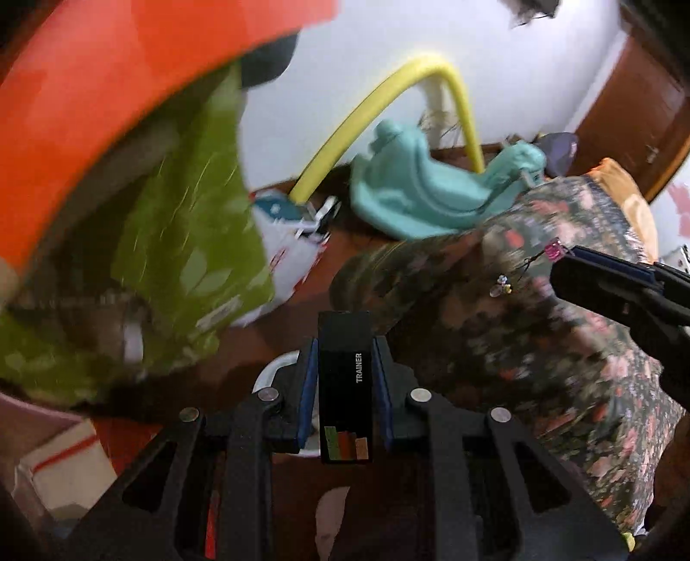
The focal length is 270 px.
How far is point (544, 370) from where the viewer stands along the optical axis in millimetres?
234

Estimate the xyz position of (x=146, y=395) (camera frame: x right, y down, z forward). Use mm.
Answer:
(-519, 304, 495)

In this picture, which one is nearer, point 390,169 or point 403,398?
point 403,398

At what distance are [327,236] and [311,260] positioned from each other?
0.551 feet

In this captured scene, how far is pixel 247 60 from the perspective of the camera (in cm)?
30.9

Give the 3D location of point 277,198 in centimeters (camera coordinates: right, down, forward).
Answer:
(-20.3, -24.1, 75.5)

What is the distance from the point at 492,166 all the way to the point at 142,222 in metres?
0.890

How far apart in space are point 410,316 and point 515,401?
202mm

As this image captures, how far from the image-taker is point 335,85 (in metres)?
0.579

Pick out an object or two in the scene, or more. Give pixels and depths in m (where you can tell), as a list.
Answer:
- small black box (345, 380): 0.108 m
- clip (553, 250): 0.261 m
- white-rimmed bin (272, 371)

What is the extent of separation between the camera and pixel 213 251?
0.677 ft

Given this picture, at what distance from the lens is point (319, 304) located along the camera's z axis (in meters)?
0.707

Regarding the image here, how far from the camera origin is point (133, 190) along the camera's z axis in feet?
0.359

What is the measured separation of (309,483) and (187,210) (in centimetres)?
62.6

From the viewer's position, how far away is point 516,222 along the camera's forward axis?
26.8 centimetres

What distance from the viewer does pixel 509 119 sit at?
113.5 centimetres

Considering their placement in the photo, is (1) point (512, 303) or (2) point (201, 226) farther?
(1) point (512, 303)
